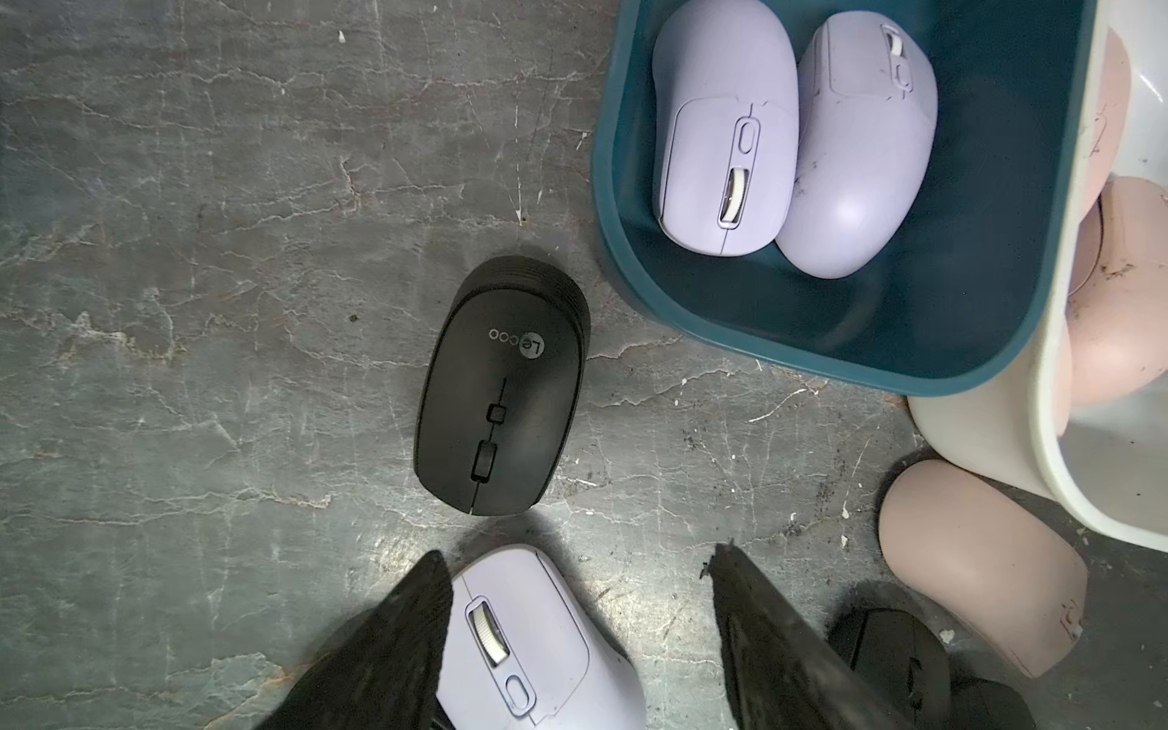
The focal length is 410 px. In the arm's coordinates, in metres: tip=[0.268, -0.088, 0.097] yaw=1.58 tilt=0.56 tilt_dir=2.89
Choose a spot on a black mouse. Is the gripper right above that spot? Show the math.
Black mouse: at (500, 393)
Spot straight below the gripper: (551, 484)
Error right in the picture ≈ -0.022 m
Error up in the picture ≈ 0.038 m
Picture right, in the arm's axes = (cos(yaw), sin(yaw)) = (cos(1.58), sin(1.58)) = (-0.009, 1.000)
Picture up, in the arm's axes = (-sin(yaw), cos(yaw)) = (-1.000, -0.009)
Move = error right × picture right + error up × picture up = -0.022 × (-0.009, 1.000) + 0.038 × (-1.000, -0.009) = (-0.038, -0.022) m
Goal = tip + move = (0.268, -0.088) + (-0.038, -0.022) = (0.230, -0.110) m
Distance to move = √((-0.038)² + (-0.022)²) = 0.044 m
Lined up (within 0.02 m)? 0.044 ≥ 0.02, so no
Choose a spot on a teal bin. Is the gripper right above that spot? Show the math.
Teal bin: at (922, 325)
Spot straight below the gripper: (551, 484)
Error right in the picture ≈ 0.151 m
Error up in the picture ≈ 0.064 m
Picture right, in the arm's axes = (cos(yaw), sin(yaw)) = (cos(1.58), sin(1.58)) = (-0.009, 1.000)
Picture up, in the arm's axes = (-sin(yaw), cos(yaw)) = (-1.000, -0.009)
Move = error right × picture right + error up × picture up = 0.151 × (-0.009, 1.000) + 0.064 × (-1.000, -0.009) = (-0.065, 0.150) m
Goal = tip + move = (0.268, -0.088) + (-0.065, 0.150) = (0.203, 0.062) m
Distance to move = √((-0.065)² + 0.150²) = 0.163 m
Lined up (within 0.02 m)? 0.163 ≥ 0.02, so no
